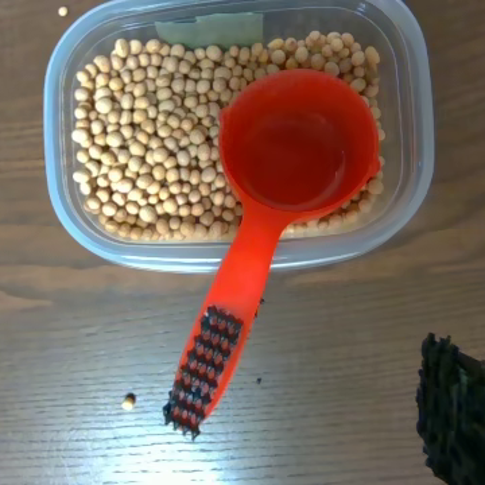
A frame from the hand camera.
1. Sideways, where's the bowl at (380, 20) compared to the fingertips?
80 millimeters to the right.
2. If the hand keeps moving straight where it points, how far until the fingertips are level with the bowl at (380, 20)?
129 millimeters.
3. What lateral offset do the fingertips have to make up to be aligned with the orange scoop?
49 millimeters to the right.
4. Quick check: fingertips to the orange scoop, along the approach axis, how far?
122 millimeters.
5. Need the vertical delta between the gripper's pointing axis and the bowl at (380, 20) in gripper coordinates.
79 millimeters up.
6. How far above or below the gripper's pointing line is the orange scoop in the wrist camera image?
34 millimeters up.
